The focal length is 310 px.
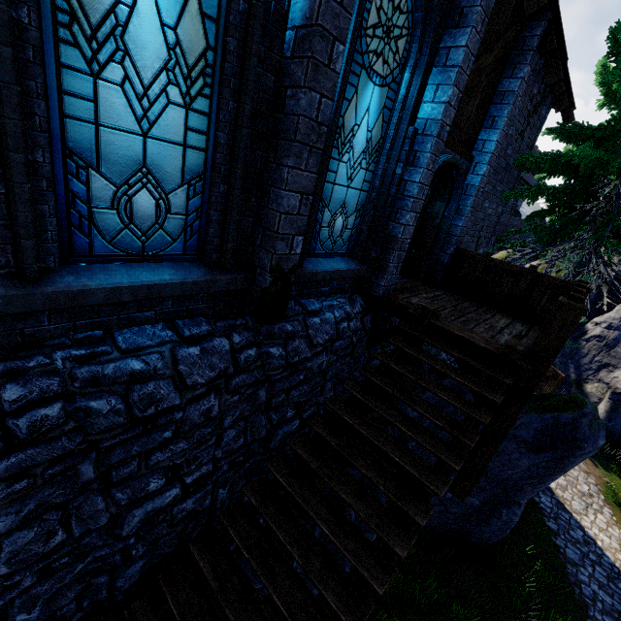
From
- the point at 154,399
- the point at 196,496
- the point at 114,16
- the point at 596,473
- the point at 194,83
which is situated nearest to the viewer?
the point at 114,16

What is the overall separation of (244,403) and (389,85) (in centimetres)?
500

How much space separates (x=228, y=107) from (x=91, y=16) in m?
1.12

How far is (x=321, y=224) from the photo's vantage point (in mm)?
4801

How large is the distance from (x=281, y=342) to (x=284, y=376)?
552mm

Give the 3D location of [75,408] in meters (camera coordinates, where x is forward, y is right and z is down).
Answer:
(2.70, -2.04, 0.85)

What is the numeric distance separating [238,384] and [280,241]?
1870mm

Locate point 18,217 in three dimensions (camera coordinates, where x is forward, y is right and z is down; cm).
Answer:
(222, -208, -66)

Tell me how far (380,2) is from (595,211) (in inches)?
326

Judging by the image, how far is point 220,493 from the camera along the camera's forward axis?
14.1 ft

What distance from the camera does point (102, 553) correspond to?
3256 mm

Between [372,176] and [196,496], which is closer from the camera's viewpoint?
[196,496]

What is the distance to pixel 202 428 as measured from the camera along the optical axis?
3.71m

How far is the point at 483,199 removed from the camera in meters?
9.37

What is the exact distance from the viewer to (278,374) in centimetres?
441

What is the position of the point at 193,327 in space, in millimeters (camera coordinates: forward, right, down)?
(3648, -1374, 200)

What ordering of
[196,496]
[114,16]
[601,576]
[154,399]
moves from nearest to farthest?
[114,16] → [154,399] → [196,496] → [601,576]

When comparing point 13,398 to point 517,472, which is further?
point 517,472

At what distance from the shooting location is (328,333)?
5059 mm

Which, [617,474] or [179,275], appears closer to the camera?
[179,275]

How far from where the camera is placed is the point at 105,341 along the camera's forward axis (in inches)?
121

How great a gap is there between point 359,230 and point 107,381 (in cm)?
441

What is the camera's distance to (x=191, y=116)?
2889 mm
